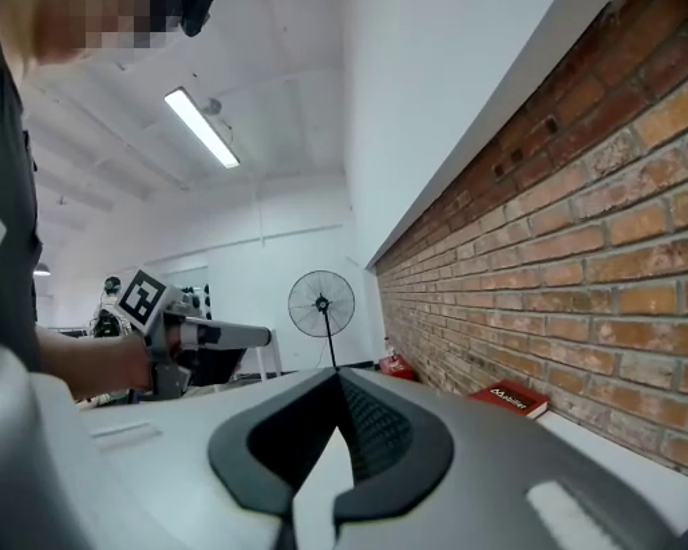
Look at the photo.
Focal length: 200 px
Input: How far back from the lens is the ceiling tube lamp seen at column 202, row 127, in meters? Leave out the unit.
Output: 1.45
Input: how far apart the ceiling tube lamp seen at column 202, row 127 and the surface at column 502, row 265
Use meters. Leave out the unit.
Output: 2.50
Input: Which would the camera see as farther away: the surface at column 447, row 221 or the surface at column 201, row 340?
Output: surface at column 447, row 221
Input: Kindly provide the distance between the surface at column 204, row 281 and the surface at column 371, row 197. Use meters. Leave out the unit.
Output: 2.98
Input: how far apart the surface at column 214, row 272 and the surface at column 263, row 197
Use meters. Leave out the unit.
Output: 1.44
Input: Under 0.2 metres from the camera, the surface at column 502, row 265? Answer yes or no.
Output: no
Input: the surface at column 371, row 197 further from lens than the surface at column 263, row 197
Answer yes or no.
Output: no
